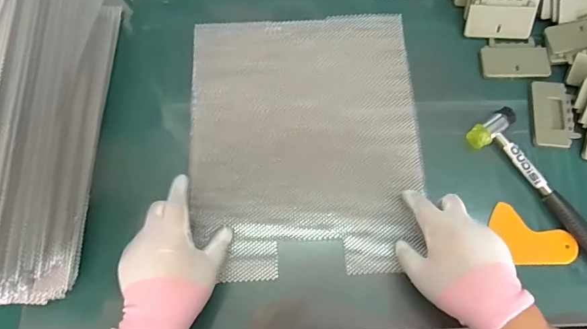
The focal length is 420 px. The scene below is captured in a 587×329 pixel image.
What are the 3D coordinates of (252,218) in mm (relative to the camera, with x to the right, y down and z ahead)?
(-47, 62, 487)

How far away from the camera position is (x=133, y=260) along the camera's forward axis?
429mm

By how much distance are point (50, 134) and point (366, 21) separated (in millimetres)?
395

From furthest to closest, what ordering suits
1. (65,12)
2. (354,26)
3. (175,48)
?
(175,48), (354,26), (65,12)

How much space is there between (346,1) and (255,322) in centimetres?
50.8

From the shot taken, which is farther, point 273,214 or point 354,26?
point 354,26

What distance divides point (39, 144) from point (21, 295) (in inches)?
5.52

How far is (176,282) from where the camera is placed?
1.362 feet

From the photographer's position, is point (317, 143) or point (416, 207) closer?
point (416, 207)

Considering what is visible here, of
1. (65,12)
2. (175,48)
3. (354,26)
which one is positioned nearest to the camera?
(65,12)

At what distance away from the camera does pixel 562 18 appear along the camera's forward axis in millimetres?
528

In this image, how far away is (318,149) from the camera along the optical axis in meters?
0.519

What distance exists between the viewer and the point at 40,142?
0.421 metres

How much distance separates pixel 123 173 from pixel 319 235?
392 millimetres

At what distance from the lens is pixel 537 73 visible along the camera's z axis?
52.4cm

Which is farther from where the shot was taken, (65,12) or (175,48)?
(175,48)

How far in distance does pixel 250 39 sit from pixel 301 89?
0.302 ft

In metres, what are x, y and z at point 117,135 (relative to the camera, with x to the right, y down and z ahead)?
(-0.288, -0.048, 0.706)

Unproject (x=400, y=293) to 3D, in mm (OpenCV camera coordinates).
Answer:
(123, 148, 481)

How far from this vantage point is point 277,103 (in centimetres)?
53.0

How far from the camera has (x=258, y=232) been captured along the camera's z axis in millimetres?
484

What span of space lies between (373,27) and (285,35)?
4.61 inches

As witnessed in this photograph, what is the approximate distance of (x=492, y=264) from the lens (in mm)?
389
